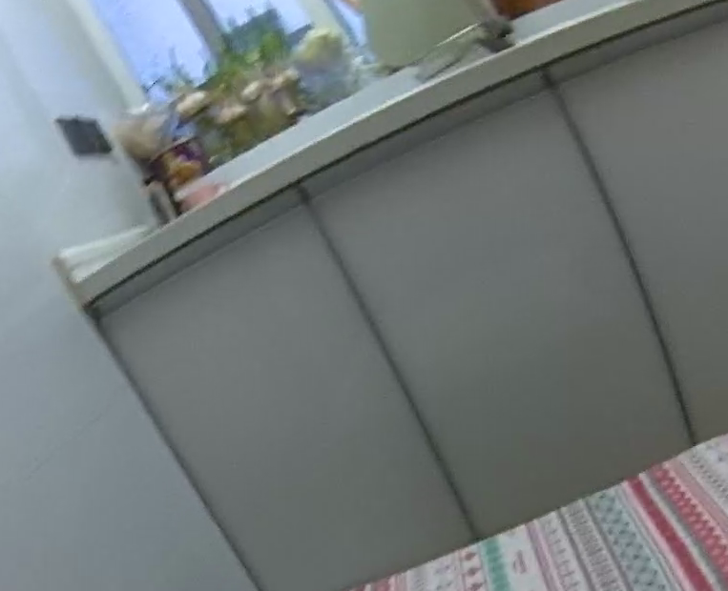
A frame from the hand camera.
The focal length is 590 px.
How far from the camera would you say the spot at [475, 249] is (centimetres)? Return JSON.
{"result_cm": 102.6}

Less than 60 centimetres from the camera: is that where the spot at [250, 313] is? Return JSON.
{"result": false}

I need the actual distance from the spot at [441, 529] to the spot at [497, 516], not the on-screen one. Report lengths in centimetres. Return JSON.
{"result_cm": 9.9}

